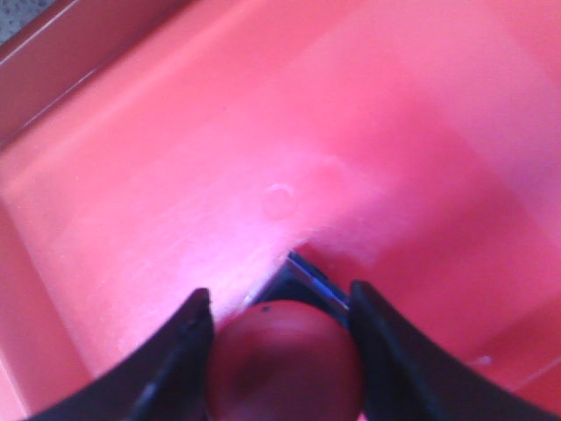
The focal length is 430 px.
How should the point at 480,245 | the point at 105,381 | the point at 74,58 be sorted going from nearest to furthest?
1. the point at 105,381
2. the point at 480,245
3. the point at 74,58

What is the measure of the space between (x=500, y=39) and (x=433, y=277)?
0.099 metres

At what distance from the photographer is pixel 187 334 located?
87 mm

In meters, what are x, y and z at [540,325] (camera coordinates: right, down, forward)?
(0.096, 0.046, 0.159)

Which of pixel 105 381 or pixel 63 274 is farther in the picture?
pixel 63 274

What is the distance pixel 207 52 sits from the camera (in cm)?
20.2

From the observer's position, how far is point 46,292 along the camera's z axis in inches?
8.03

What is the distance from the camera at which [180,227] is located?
0.639 feet

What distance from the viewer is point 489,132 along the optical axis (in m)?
0.171

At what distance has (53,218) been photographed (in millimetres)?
210

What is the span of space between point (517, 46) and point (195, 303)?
0.160 metres

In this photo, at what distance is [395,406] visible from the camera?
7.7cm

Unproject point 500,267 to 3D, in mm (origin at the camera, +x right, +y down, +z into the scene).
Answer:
(84, 25, 164)

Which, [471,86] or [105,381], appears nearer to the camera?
[105,381]

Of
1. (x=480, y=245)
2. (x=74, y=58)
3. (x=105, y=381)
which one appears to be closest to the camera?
(x=105, y=381)

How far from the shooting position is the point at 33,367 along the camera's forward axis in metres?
0.181

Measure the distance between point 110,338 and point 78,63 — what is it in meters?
0.125

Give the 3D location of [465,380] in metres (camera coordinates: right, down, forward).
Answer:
(0.030, 0.029, 0.071)

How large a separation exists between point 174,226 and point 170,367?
12.4 centimetres

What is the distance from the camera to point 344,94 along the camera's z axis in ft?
0.610

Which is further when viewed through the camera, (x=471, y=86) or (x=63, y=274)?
(x=63, y=274)

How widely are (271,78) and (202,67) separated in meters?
0.034

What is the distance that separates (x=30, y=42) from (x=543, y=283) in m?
0.220
